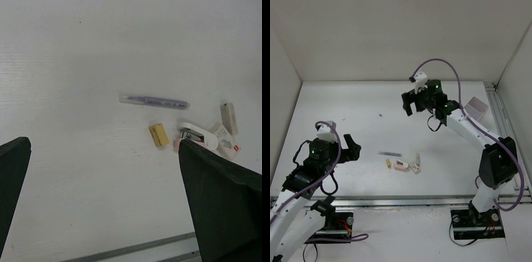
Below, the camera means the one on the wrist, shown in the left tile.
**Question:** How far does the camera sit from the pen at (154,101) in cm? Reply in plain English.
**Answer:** Looks like 37.8 cm.

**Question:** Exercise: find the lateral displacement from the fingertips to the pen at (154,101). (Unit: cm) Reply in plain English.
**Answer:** Estimate: 7.0 cm to the right.

